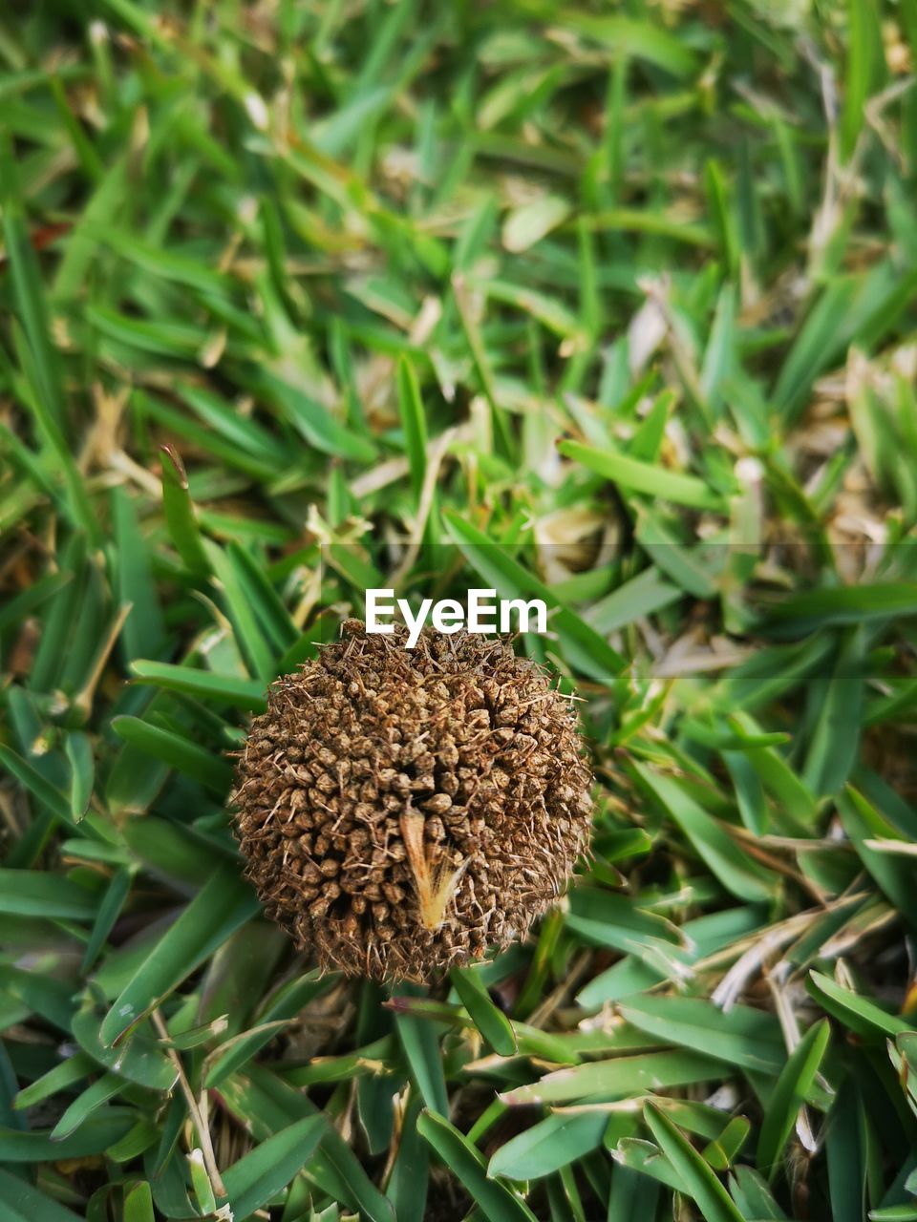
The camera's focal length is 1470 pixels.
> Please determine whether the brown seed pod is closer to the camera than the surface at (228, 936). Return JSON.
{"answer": true}
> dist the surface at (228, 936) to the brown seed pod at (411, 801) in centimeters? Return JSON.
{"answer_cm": 3.1}
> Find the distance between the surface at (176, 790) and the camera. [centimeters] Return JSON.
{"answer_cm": 14.4}
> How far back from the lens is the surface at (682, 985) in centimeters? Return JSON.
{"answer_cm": 14.0}
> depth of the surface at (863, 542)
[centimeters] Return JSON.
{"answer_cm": 16.1}
